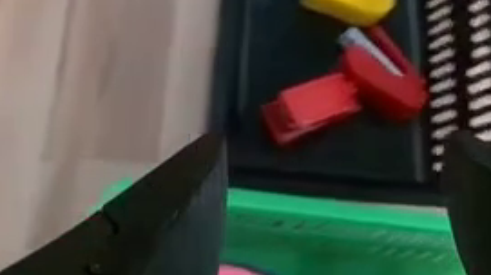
How long is it, the red stapler at <379, 71>?
My estimate is 4.5 centimetres.

Find the distance between the red stapler at <379, 71> and the camera.
About 24.4 centimetres from the camera.

